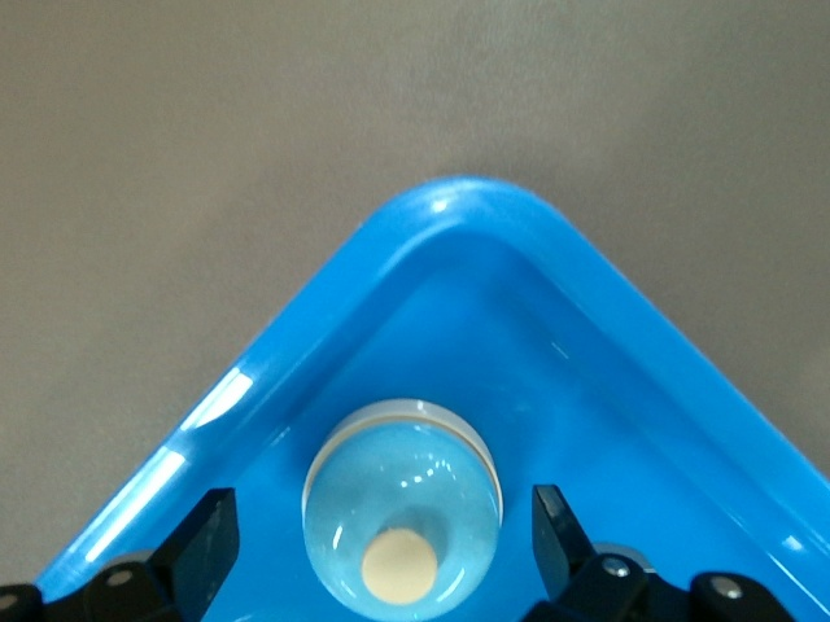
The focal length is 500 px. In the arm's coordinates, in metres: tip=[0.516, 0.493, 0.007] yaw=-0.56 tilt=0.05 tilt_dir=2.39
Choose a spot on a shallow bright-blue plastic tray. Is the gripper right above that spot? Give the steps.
Shallow bright-blue plastic tray: at (464, 301)
Spot straight below the gripper: (385, 495)
Error right in the picture ≈ 0.027 m
Error up in the picture ≈ 0.063 m
Picture right, in the arm's axes = (cos(yaw), sin(yaw)) = (cos(-0.56), sin(-0.56)) = (0.847, -0.531)
Picture up, in the arm's axes = (-sin(yaw), cos(yaw)) = (0.531, 0.847)
Move = error right × picture right + error up × picture up = 0.027 × (0.847, -0.531) + 0.063 × (0.531, 0.847) = (0.056, 0.039) m
New position = tip + move = (0.516, 0.493) + (0.056, 0.039) = (0.572, 0.532) m
Distance to move = √(0.056² + 0.039²) = 0.068 m
Lined up (within 0.02 m)? 0.068 ≥ 0.02, so no
